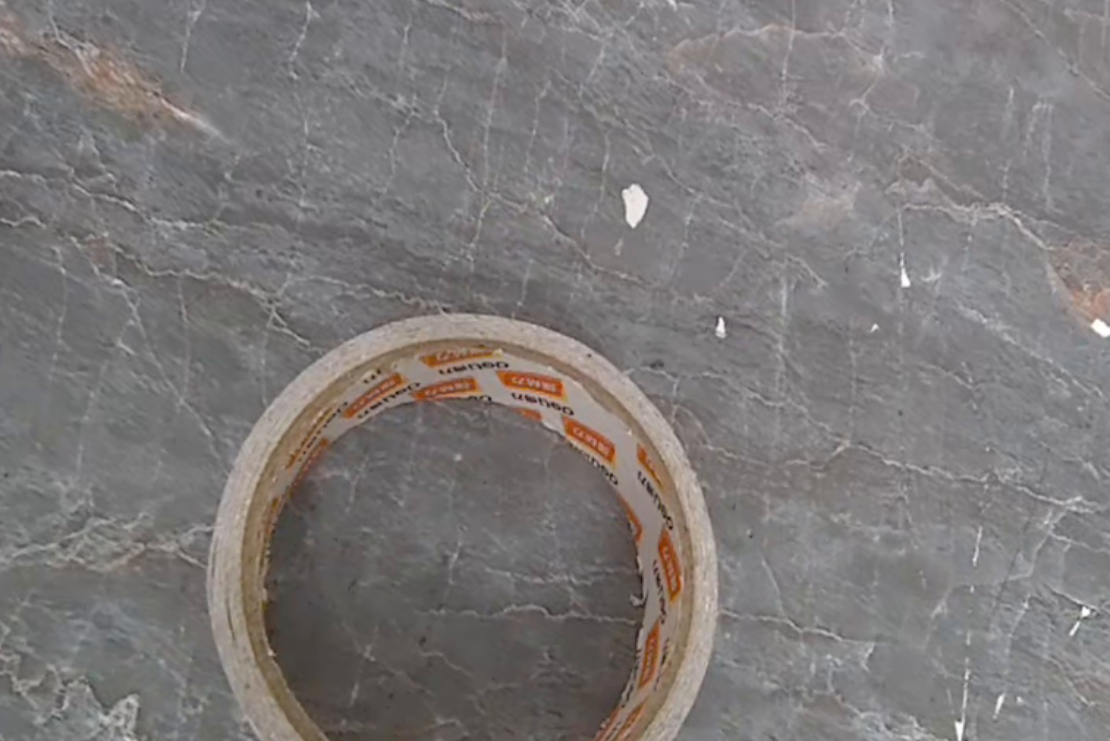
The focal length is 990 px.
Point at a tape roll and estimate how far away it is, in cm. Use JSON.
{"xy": [464, 360], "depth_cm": 19.3}
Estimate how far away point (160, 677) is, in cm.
18.1
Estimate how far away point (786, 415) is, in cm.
22.8
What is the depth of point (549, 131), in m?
0.232
